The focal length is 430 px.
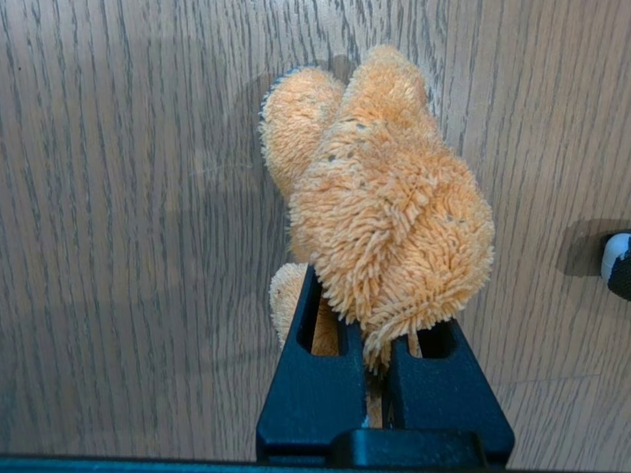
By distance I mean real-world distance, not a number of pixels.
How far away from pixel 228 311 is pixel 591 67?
9.05 inches

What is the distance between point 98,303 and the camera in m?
0.224

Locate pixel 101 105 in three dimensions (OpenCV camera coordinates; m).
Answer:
(-0.097, -0.060, 0.195)

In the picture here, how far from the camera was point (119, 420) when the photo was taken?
249 millimetres

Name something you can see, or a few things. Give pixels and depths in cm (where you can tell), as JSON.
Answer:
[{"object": "floor", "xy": [70, 196], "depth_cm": 20.6}, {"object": "orange cloth", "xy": [381, 196]}]

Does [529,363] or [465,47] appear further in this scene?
[529,363]

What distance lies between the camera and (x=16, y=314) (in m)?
0.221

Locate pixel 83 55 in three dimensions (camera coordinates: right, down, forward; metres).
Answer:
(-0.102, -0.080, 0.188)

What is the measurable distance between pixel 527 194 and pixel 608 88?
0.068 m

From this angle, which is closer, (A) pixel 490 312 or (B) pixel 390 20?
(B) pixel 390 20

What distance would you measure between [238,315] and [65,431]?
125mm

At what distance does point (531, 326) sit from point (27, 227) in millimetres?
286

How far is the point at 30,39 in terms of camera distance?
18.3cm

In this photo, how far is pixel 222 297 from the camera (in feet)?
0.753

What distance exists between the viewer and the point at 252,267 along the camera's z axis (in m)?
0.226

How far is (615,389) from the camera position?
286 millimetres

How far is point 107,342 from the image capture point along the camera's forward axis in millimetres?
232
